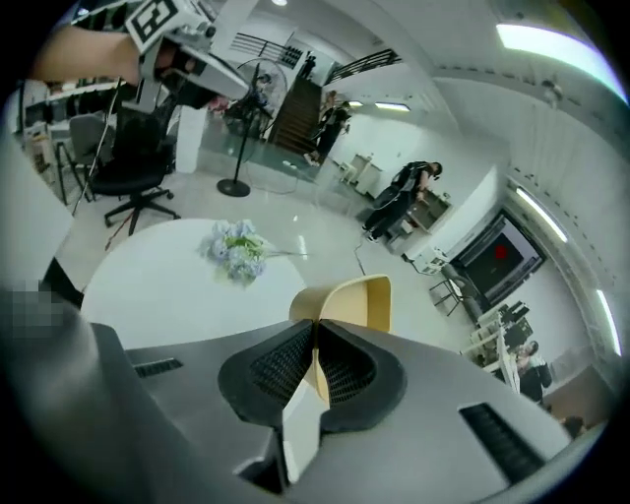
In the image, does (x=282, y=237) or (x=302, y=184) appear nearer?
(x=282, y=237)

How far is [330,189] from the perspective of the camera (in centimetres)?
252.8

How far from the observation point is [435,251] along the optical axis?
243.4 centimetres

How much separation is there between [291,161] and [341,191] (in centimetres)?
114.5

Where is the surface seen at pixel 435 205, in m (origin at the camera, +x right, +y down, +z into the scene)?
(2.134, -0.754, 2.185)

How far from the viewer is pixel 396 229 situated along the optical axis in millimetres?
2631

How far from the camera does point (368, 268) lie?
1937 mm

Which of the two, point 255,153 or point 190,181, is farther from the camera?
point 255,153

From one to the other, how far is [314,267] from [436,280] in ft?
10.78

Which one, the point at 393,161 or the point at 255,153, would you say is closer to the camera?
the point at 255,153

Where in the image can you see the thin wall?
(317, 380)

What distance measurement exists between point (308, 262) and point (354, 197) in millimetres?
2038

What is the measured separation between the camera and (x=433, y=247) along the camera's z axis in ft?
8.35

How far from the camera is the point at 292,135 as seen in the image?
3449 mm

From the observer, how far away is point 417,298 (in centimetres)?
201.5

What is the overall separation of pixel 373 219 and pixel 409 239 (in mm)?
764

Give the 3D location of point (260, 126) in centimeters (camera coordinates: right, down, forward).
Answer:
(-128.0, -281.7, 279.2)

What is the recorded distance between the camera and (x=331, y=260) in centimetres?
169.9
